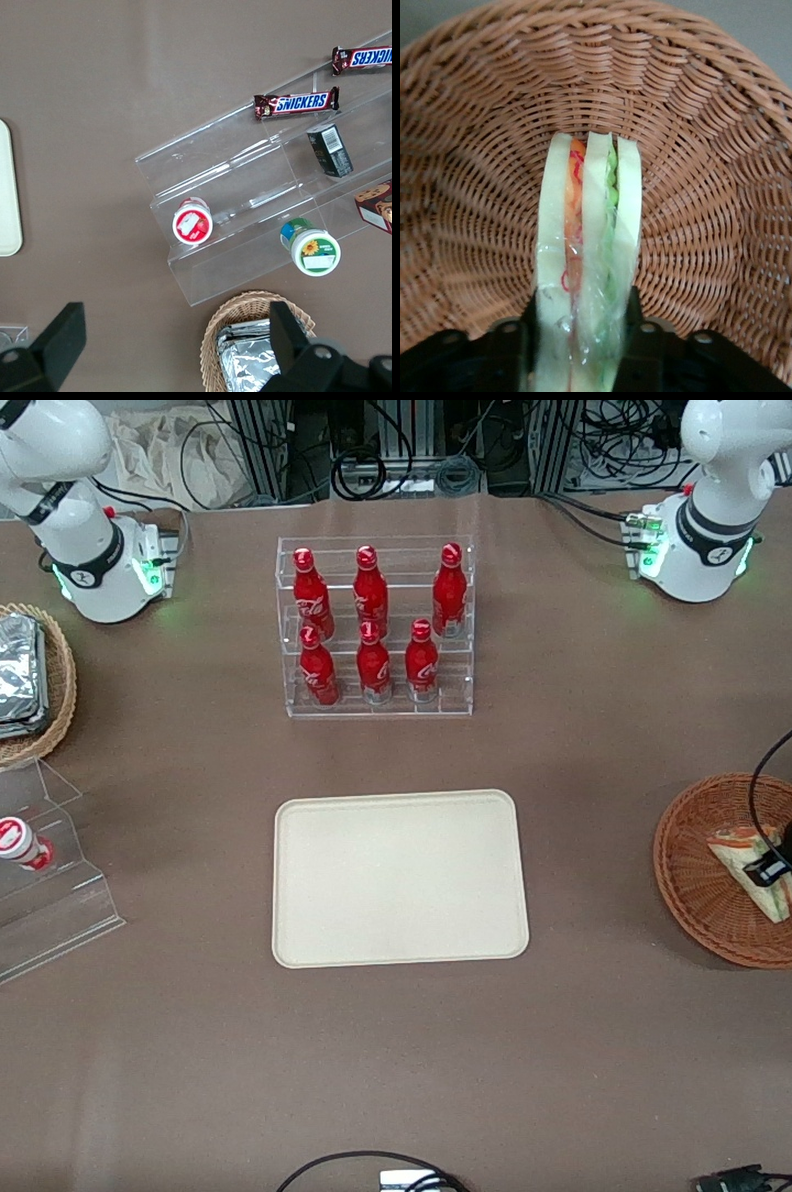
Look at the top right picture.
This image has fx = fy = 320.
- For the log: distance between the spot at (503, 192) and the spot at (664, 333), in millimeters? Digits only.
= 140
- How far away does the spot at (503, 192) sit from the point where this was shot, in millimeters? Digits only.
= 211
- How far is the spot at (664, 333) from where the picture was taken, in millimeters? Digits only.
= 112
- nearer the camera? the basket @ (740, 187) or the spot at (553, 202)
= spot at (553, 202)
- What's the camera depth reading for the spot at (679, 172), in millimeters? Digits only.
= 198
- Which is closer: the spot at (681, 121), the spot at (624, 59)?
= spot at (624, 59)
